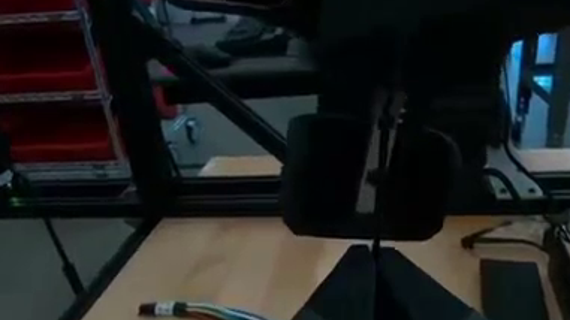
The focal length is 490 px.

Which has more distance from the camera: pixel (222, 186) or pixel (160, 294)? Pixel (222, 186)
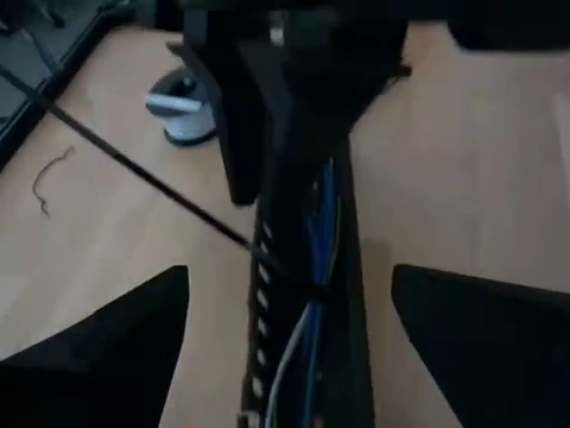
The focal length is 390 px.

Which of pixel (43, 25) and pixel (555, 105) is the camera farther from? Pixel (43, 25)
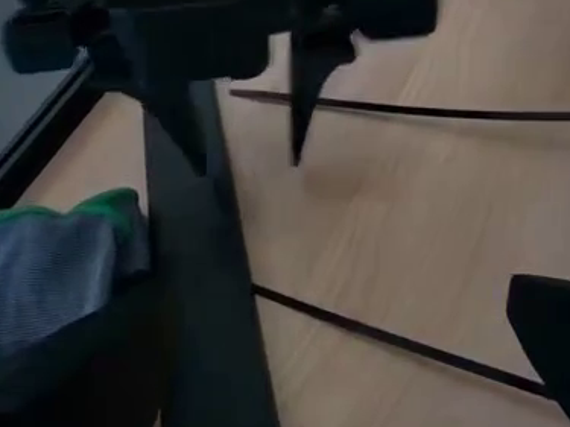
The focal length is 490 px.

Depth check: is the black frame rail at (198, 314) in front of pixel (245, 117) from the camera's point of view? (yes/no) Yes
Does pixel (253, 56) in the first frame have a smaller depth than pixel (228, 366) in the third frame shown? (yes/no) No
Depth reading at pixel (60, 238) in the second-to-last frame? 29.2cm
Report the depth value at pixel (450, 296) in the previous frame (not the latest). 8.8cm
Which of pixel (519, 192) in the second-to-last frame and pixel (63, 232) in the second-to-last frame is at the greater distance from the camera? Pixel (63, 232) in the second-to-last frame
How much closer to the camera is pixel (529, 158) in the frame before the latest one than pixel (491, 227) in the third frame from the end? 23.6cm
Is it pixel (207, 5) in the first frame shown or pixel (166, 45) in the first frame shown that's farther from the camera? Pixel (166, 45) in the first frame shown
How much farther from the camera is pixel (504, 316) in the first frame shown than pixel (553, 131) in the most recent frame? 11.9cm
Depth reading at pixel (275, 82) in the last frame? 32.4cm
